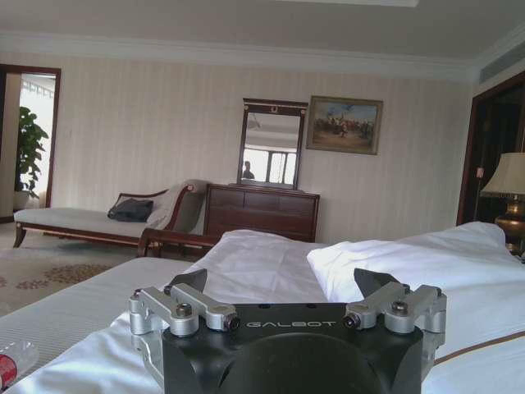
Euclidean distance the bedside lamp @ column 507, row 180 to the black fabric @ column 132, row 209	3.27 meters.
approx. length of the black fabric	0.44 meters.
